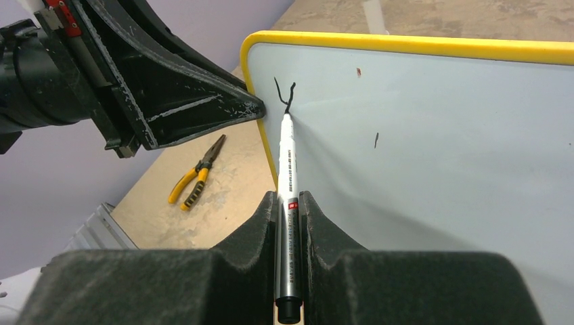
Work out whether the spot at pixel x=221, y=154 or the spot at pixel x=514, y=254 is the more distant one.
The spot at pixel x=221, y=154

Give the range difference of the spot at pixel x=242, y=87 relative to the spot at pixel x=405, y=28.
-33.5 cm

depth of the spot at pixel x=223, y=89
19.4 cm

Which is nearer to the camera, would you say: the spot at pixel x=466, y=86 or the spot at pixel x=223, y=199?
The spot at pixel x=466, y=86

